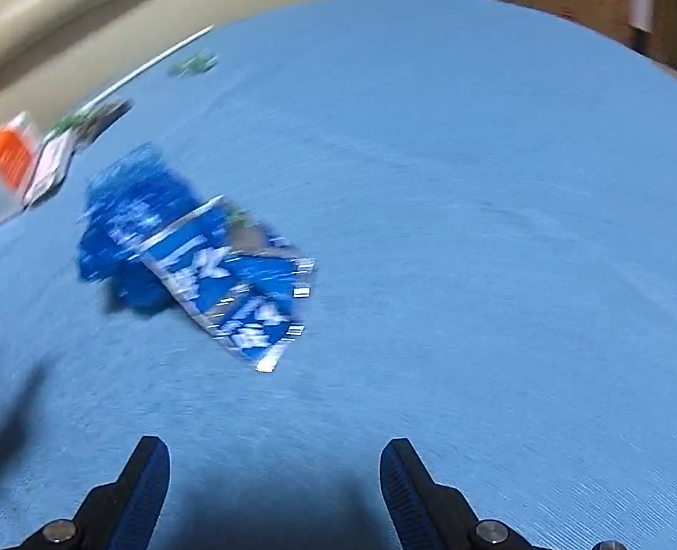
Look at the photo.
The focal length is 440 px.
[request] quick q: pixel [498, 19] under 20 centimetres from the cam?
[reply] No.
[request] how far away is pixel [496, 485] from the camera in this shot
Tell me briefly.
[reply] It's roughly 15.2 centimetres from the lens.
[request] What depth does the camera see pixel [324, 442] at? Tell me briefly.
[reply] Its depth is about 17.6 centimetres.
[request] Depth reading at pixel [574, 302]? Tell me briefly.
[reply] Roughly 20.0 centimetres from the viewpoint.
